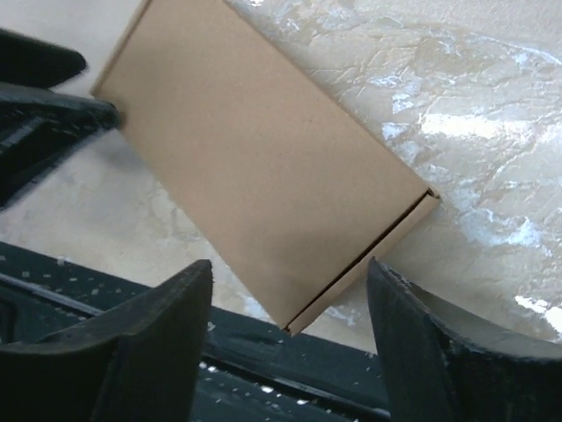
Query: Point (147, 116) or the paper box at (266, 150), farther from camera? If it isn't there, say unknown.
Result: Point (147, 116) is more distant.
